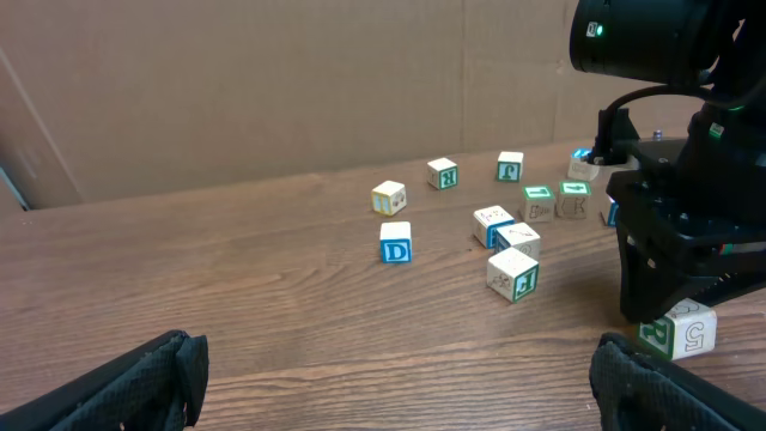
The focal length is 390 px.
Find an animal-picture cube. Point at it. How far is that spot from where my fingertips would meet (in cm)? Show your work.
Where the fingertips would meet: pixel (380, 353), depth ≈ 9.5 cm
Animal-picture cube: pixel (443, 168), depth ≈ 50.9 cm
Ahead = object depth - fingertip depth = 50.9 - 9.5 = 41.4 cm
Right of the fingertips ≈ 7.8 cm
Down from the fingertips ≈ -9.6 cm
Total distance = sqrt(ahead^2 + right^2 + down^2) = sqrt(41.4^2 + 7.8^2 + (-9.6)^2) = 43.2 cm
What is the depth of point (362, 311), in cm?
33.9
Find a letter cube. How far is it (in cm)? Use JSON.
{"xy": [679, 335], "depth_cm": 24.1}
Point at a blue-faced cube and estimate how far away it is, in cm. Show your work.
Pixel: (395, 231)
Opposite edges: (396, 223), (396, 262)
Span in the image = 262 - 223 = 39 px
True span ≈ 4.0 cm
Distance = focal length * true span / span in the image = 390 * 4.0 / 39 = 40.0 cm
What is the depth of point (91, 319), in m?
0.37
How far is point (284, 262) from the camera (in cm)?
41.6
